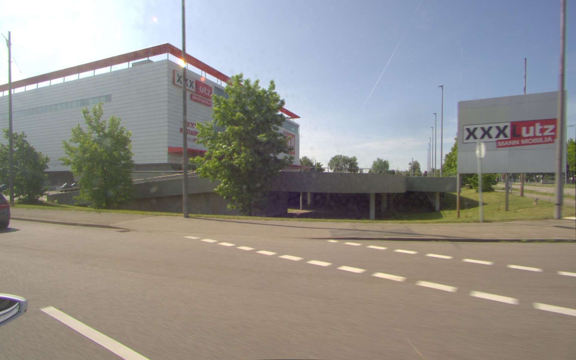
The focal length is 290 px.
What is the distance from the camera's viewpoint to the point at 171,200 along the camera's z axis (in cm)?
2477

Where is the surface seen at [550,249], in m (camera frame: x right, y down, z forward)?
(6.24, 1.47, 7.02)

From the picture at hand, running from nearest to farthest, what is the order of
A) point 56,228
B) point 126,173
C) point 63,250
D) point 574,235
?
point 63,250
point 574,235
point 56,228
point 126,173

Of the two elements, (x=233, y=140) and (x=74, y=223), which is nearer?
(x=74, y=223)

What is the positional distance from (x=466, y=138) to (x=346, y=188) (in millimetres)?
7648

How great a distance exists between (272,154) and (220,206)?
7.78 m

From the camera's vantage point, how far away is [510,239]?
7972 millimetres

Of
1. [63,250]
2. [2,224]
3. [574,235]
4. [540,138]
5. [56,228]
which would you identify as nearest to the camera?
[63,250]

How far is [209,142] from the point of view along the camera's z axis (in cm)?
1817

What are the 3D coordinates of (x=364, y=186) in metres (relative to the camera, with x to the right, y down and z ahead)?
(5.01, 0.06, 19.24)

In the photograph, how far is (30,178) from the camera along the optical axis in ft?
88.8

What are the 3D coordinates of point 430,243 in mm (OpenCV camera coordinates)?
(3773, 1470, 7800)

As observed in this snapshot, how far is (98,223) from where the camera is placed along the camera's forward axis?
440 inches

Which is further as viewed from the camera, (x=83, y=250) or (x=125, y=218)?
(x=125, y=218)

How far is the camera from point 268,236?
8893mm

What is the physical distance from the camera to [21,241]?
8.00 metres

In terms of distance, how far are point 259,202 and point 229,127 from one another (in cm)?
515

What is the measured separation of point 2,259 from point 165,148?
203 ft

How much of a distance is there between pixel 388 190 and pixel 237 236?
14194mm

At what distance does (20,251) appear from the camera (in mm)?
6776

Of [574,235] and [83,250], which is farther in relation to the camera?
[574,235]

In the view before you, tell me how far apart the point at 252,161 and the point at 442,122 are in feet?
117

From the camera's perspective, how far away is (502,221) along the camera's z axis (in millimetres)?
10968
